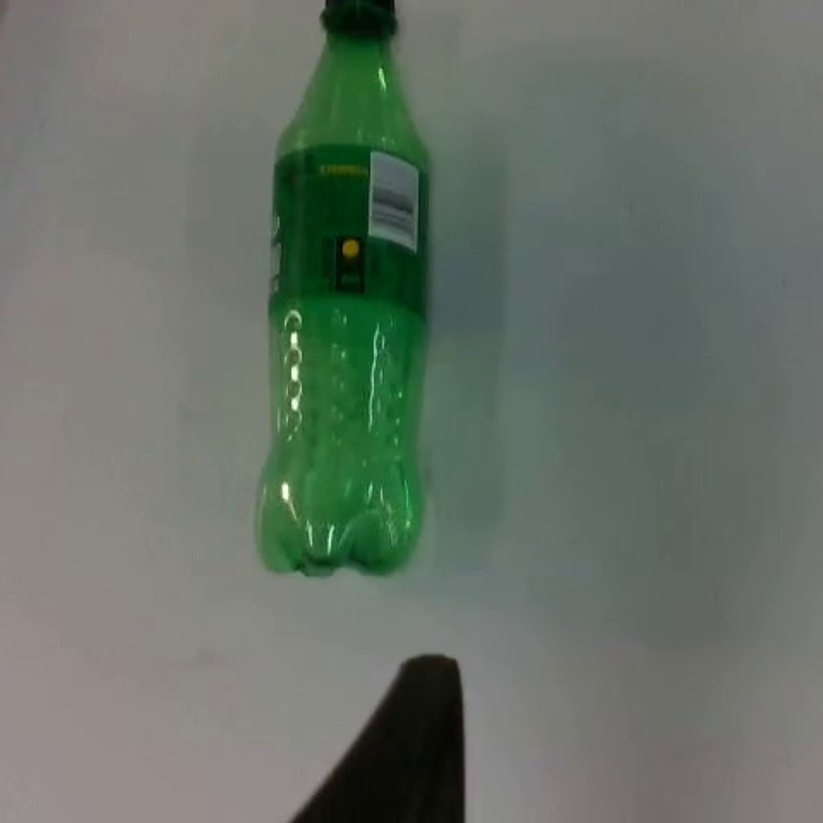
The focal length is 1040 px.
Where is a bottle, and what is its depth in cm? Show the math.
Location: (342, 496)
Edges: (271, 286), (425, 289)
Size in the image = √((425 - 271)² + (289 - 286)²) = 154 px
True size ≈ 5.9 cm
Distance from the camera = focal length × true size / size in the image = 1040 × 5.9 / 154 = 39.8 cm
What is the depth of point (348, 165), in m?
0.400
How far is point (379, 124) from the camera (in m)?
0.412
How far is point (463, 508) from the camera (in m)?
0.430
